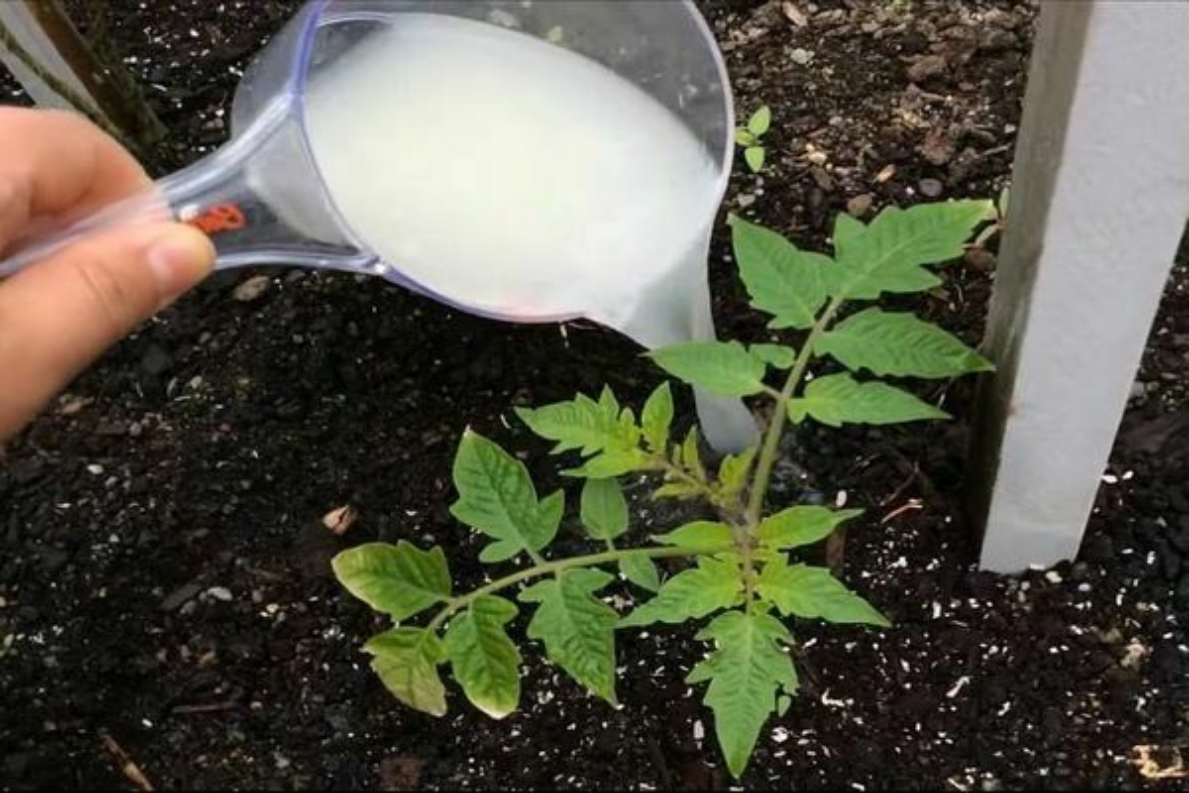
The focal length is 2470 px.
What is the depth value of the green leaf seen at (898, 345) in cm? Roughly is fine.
82 centimeters
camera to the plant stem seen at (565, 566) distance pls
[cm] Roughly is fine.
84 centimeters
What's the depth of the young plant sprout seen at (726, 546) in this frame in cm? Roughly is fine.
84 centimeters
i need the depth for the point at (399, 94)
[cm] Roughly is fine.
88 centimeters
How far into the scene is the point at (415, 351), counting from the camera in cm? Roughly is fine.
100 centimeters
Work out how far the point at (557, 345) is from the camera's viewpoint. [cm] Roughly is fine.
100 centimeters
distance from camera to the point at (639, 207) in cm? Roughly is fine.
87 centimeters
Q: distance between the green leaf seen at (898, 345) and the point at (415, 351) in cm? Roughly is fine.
25 centimeters
